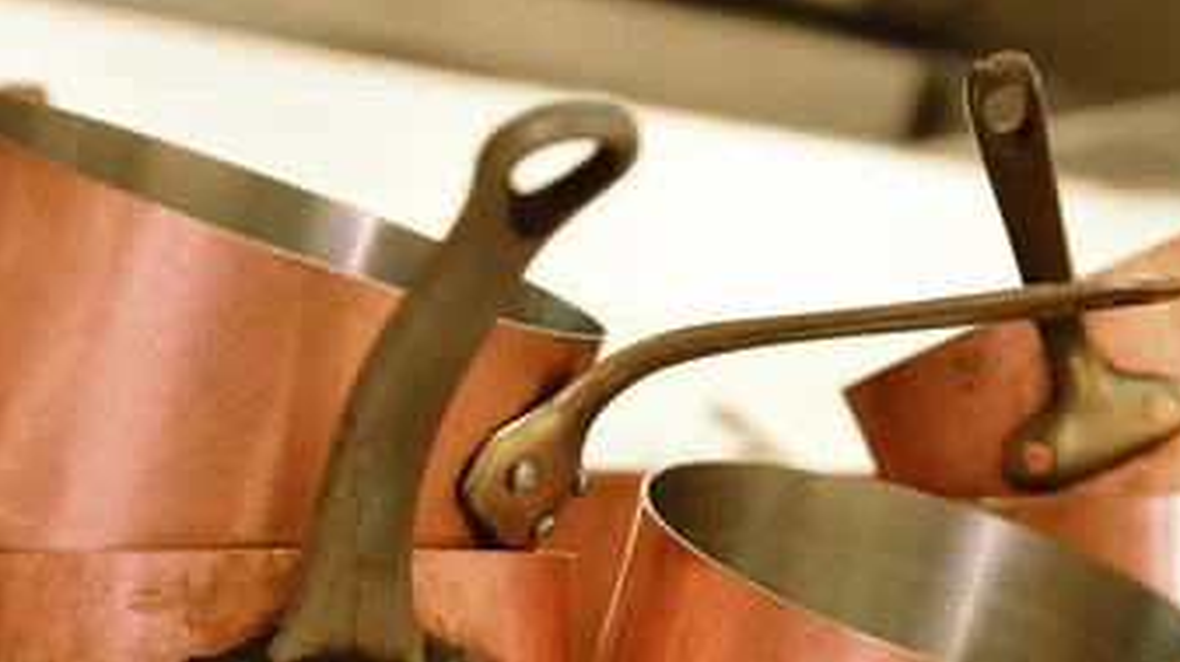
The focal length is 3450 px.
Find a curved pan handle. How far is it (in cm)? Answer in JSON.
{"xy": [561, 425], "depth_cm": 87.1}
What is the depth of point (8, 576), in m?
0.824
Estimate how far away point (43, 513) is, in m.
0.834
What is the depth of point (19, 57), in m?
1.205
